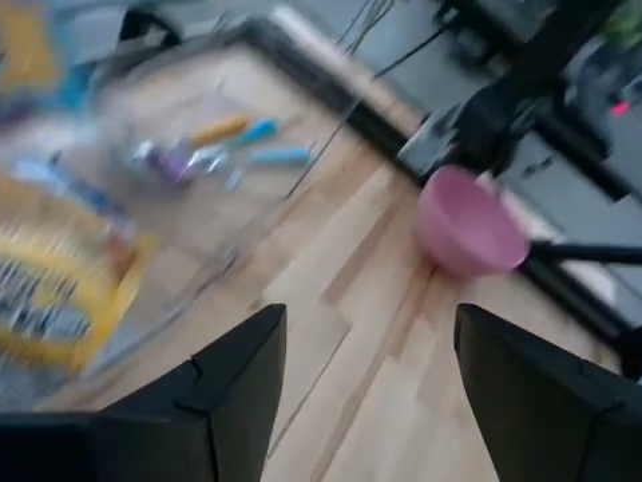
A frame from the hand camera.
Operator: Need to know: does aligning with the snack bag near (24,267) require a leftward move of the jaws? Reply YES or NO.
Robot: YES.
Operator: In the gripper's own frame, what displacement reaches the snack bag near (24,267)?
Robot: Left 16.8 centimetres, down 2.9 centimetres, forward 10.3 centimetres.
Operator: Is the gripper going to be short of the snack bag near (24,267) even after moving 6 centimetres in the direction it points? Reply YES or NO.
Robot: YES.
